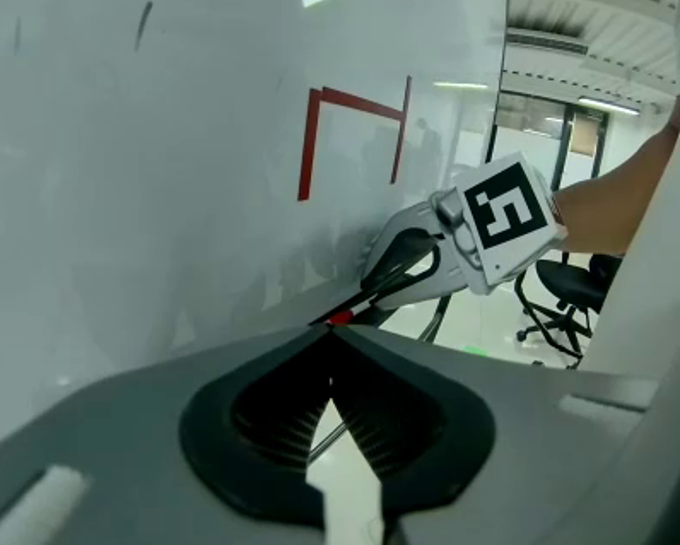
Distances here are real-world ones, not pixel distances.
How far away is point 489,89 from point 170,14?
73.4 centimetres

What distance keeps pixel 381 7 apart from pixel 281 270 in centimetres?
24.2

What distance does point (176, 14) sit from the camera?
0.209 feet

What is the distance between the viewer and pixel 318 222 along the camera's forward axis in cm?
20.8

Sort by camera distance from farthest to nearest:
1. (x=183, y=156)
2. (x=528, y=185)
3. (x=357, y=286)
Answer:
(x=357, y=286) → (x=528, y=185) → (x=183, y=156)

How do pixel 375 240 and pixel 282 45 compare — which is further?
pixel 375 240

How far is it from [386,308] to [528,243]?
0.150 meters

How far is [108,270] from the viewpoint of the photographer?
0.101 metres

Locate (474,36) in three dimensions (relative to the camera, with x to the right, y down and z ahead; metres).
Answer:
(0.260, -0.416, 0.315)

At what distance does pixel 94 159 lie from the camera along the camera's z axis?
7.5 cm

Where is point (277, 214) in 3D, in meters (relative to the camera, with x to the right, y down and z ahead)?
(-0.043, -0.039, 0.170)

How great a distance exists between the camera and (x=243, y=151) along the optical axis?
12.8 cm

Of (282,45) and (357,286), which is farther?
(357,286)

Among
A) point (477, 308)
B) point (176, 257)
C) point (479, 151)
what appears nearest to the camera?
point (176, 257)

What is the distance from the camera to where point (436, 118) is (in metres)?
0.307

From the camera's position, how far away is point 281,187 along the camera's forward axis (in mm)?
161

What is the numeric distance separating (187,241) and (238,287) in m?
0.053

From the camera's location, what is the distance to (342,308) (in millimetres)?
297

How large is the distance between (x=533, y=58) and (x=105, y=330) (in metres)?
4.530

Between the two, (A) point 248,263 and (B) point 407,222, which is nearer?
(A) point 248,263

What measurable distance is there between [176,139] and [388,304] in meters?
0.235

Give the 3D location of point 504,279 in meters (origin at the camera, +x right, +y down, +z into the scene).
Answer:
(0.132, 0.011, 0.192)

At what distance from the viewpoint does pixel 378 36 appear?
158mm
